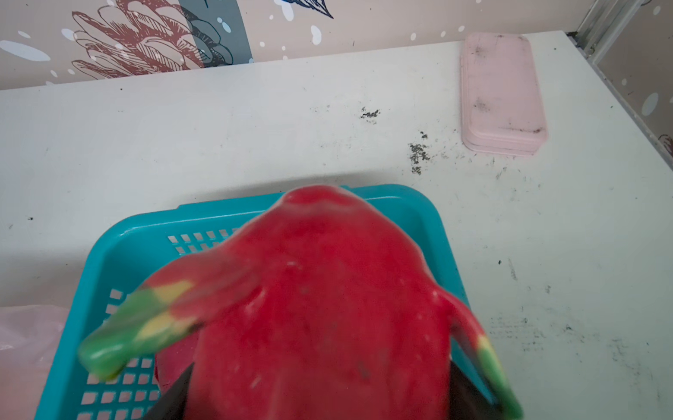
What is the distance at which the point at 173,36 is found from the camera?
0.456m

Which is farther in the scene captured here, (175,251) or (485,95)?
(485,95)

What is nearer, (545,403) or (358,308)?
(358,308)

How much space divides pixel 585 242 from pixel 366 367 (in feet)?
1.167

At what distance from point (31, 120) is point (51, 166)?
0.123 metres

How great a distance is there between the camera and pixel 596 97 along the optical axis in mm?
414

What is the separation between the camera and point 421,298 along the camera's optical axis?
8.0 centimetres

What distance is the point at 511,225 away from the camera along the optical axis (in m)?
0.328

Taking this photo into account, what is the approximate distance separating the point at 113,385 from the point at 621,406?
1.293 ft

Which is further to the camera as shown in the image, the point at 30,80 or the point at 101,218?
the point at 30,80

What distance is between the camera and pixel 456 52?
473mm

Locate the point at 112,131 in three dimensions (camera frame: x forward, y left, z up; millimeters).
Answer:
(419, 337, 110)

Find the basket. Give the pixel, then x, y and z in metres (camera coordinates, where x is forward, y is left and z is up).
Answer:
(124, 240), at (0.221, 0.168, -0.023)

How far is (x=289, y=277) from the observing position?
73 mm

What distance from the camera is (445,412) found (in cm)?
7.6

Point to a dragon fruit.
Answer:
(312, 294)

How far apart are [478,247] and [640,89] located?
1.259 ft

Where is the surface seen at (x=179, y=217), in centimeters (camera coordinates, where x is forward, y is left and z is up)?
(22.3, 12.4, -0.6)

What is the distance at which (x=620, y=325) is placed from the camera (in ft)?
0.909
